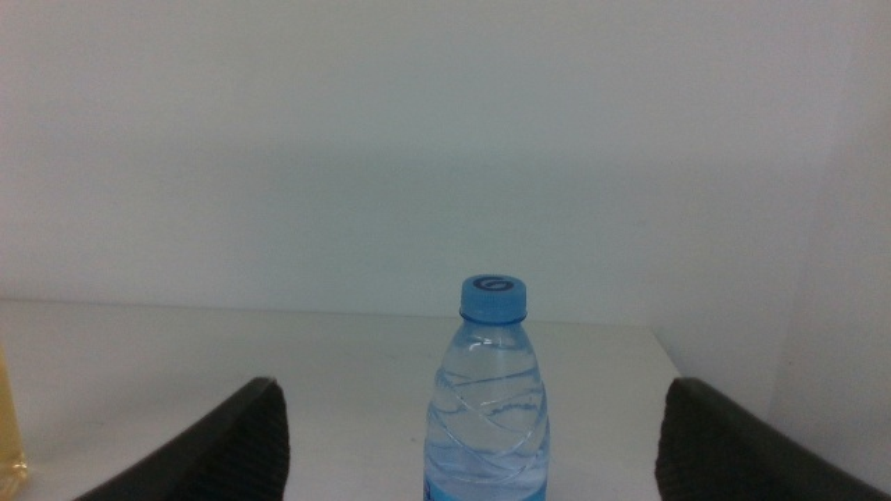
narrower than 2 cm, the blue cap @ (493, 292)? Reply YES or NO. NO
